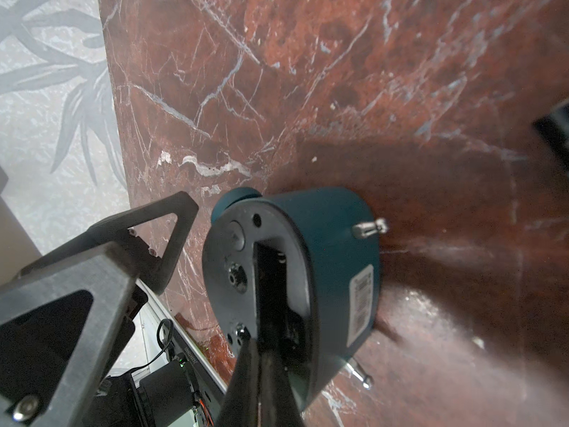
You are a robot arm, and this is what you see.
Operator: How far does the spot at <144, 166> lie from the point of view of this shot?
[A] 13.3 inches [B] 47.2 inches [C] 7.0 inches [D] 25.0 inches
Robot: [A] 13.3 inches
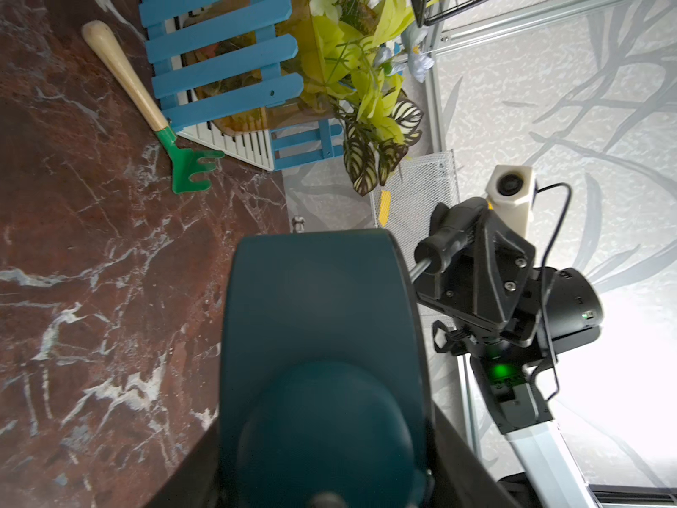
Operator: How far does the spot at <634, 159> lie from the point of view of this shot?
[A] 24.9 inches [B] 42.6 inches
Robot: [A] 24.9 inches
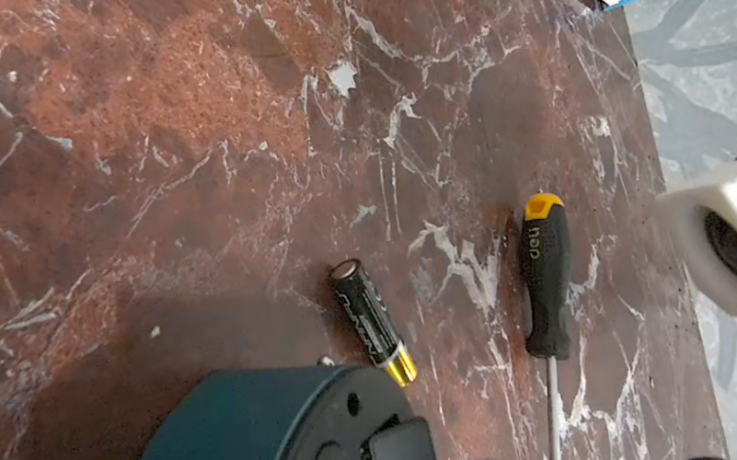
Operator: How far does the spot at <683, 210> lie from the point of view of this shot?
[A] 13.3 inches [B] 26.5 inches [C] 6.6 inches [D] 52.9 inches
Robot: [C] 6.6 inches
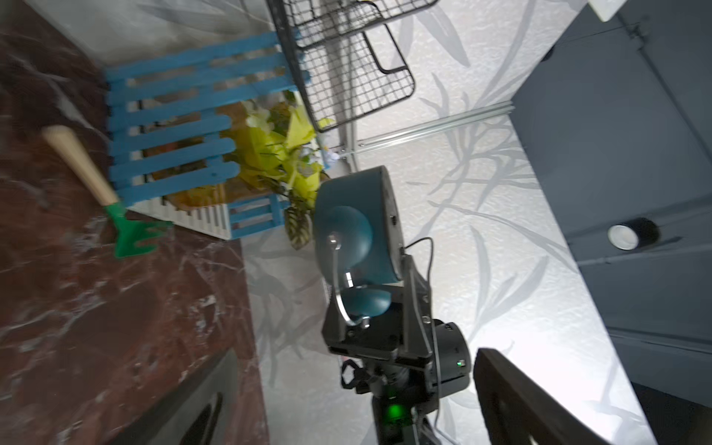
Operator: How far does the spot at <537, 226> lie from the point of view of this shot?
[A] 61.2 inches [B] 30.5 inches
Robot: [B] 30.5 inches
